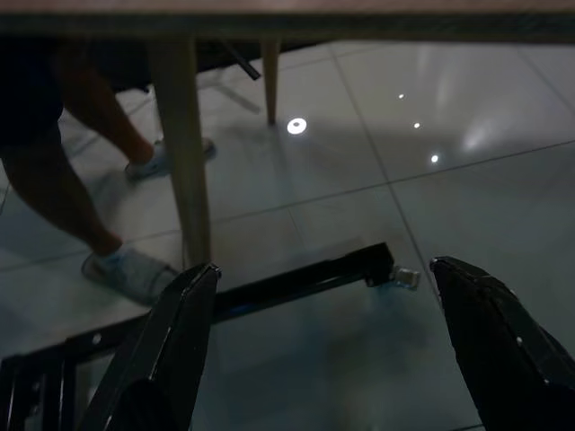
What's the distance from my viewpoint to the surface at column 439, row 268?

10.6 centimetres

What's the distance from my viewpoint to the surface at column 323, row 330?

84.5 centimetres

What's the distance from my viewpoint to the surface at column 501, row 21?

17.1 centimetres

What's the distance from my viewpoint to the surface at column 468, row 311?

8.8 centimetres

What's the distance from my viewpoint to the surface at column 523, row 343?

6.9 centimetres

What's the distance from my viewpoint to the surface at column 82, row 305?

91.7 centimetres

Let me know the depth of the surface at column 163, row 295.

8.6 centimetres

